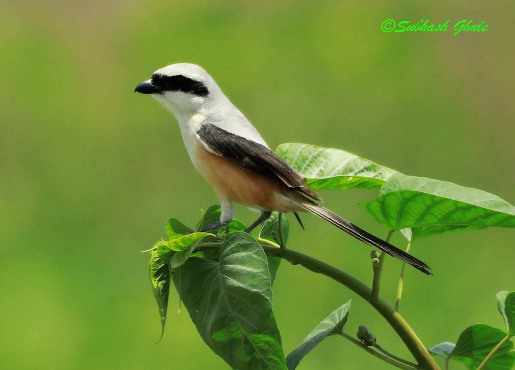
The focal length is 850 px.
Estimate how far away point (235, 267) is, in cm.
45.5
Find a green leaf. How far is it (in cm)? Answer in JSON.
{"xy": [333, 167], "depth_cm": 51.5}
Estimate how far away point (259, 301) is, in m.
0.445
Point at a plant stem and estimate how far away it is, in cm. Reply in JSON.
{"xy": [401, 281], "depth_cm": 48.8}
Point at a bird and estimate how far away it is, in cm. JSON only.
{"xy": [241, 156], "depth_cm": 61.1}
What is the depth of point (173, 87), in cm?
67.4
